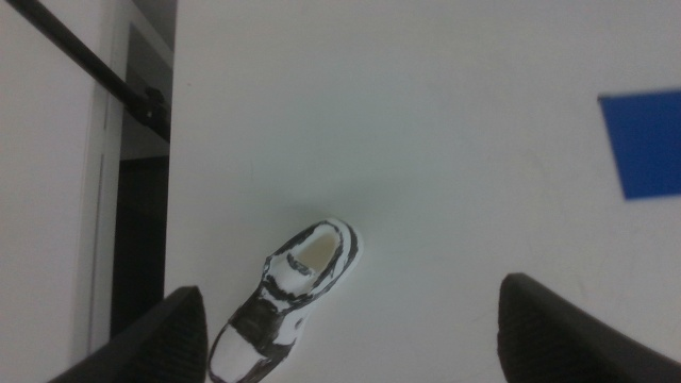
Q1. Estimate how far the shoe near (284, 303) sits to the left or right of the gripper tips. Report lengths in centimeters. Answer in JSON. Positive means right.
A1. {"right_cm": -4.4}

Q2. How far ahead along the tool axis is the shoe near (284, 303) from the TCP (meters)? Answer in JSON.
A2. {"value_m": 0.191}

